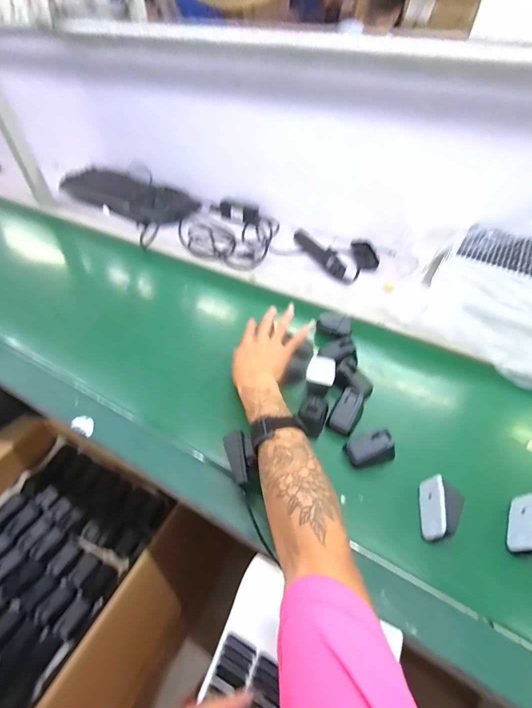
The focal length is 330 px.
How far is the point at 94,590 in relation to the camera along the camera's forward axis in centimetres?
67.4

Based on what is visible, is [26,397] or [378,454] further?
[26,397]

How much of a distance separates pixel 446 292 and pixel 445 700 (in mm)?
917

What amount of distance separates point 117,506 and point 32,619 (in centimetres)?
23.1

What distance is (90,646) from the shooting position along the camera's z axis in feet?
1.849

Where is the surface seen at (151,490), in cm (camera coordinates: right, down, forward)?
(-28.6, 34.0, 81.1)

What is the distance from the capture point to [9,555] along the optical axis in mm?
682

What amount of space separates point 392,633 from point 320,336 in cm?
44.4

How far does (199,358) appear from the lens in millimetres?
1252

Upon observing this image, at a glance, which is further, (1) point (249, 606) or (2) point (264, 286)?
(2) point (264, 286)

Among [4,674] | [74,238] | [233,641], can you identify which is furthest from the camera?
[74,238]

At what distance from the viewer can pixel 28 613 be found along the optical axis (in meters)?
0.634

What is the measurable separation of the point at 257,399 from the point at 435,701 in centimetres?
88.8

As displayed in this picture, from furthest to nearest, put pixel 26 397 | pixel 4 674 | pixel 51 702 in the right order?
pixel 26 397, pixel 4 674, pixel 51 702

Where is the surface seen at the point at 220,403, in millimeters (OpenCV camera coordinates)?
(-169, 186, 1214)

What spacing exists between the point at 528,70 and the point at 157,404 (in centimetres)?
124.0

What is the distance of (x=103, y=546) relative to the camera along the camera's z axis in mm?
722

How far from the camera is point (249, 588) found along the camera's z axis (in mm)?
377

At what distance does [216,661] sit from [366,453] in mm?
290

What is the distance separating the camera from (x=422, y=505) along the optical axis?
41.9 centimetres

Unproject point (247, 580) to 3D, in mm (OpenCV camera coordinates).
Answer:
(-22, 262, 377)

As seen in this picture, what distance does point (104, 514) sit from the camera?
758 mm

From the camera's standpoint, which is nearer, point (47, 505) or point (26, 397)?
point (47, 505)
